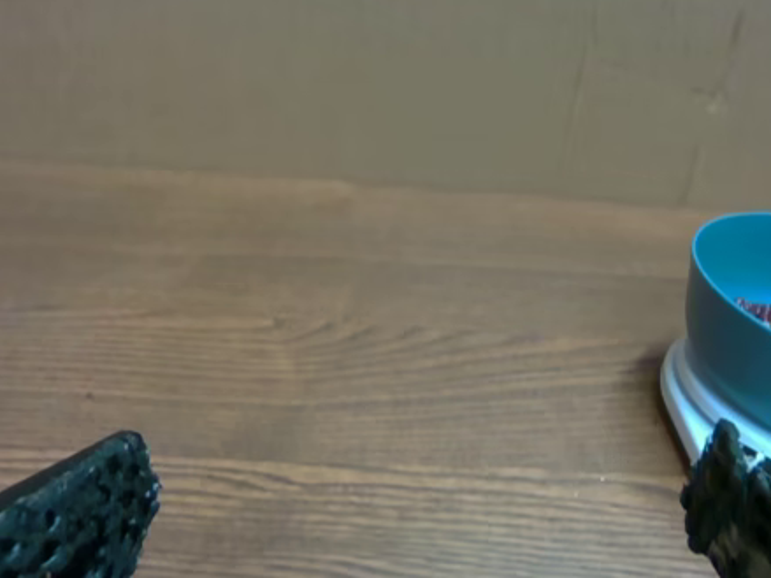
Is the gripper going to be short of the blue bowl located at (770, 259) even after moving 100 millimeters in the direction it points?
Yes
Which way to the blue bowl located at (770, 259) from the tool tip, left or right?
right
